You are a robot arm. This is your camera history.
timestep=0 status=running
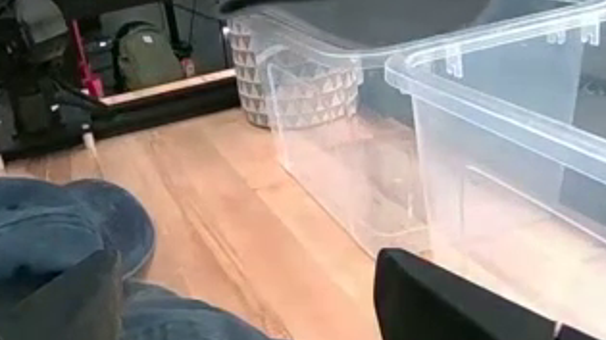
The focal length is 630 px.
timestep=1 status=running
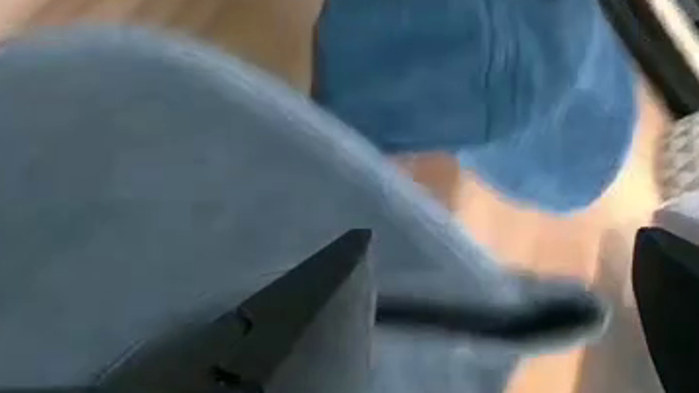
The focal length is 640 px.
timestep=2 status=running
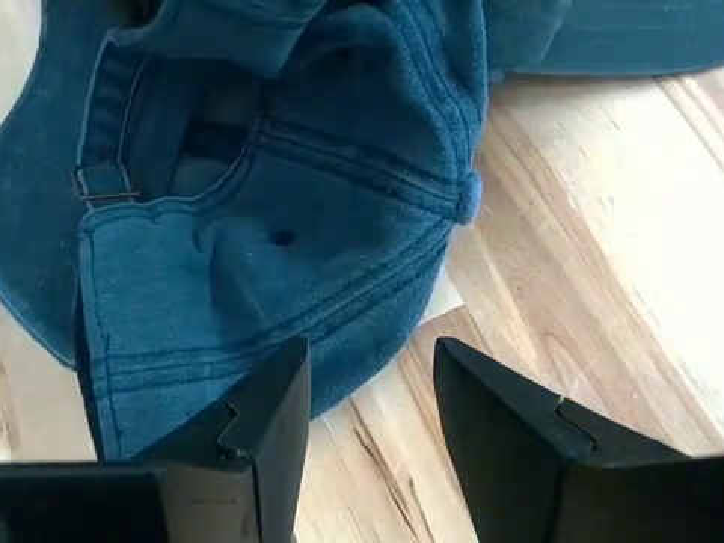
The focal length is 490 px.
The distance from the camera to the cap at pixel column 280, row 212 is 16.9 centimeters.
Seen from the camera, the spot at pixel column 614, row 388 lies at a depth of 16.0 centimeters.
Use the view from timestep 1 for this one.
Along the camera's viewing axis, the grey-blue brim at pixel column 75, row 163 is 17.7 centimeters out.
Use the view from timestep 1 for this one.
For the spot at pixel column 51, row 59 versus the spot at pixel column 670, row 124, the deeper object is the spot at pixel column 670, row 124.
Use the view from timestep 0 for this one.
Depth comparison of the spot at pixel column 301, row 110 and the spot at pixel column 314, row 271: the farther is the spot at pixel column 301, row 110.
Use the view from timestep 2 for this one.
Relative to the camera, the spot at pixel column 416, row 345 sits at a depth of 17.1 centimeters.
